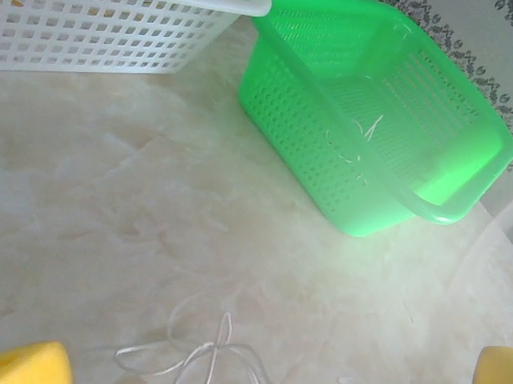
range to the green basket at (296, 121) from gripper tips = 28 centimetres
